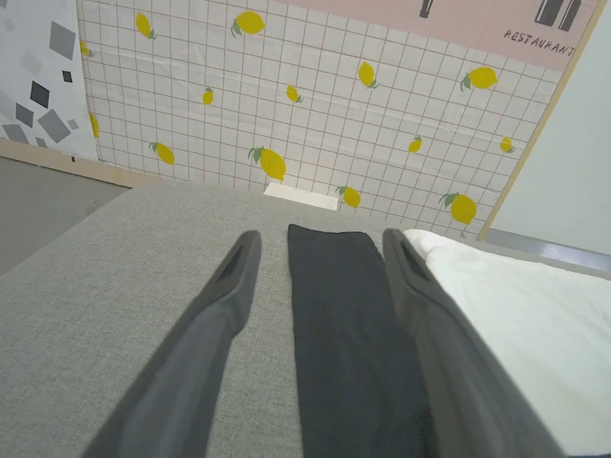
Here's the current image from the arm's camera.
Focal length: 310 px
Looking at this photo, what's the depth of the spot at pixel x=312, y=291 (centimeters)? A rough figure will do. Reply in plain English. The spot at pixel x=312, y=291 lies at roughly 30 centimeters from the camera.
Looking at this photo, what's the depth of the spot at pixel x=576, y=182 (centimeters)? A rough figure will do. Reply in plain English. The spot at pixel x=576, y=182 lies at roughly 102 centimeters from the camera.
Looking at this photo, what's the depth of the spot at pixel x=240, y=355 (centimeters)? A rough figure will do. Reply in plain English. The spot at pixel x=240, y=355 lies at roughly 24 centimeters from the camera.
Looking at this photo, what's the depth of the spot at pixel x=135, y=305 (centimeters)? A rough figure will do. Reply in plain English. The spot at pixel x=135, y=305 lies at roughly 26 centimeters from the camera.
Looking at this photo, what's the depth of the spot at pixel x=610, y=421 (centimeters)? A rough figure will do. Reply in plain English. The spot at pixel x=610, y=421 lies at roughly 23 centimeters from the camera.
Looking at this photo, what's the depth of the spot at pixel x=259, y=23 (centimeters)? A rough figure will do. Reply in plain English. The spot at pixel x=259, y=23 lies at roughly 76 centimeters from the camera.
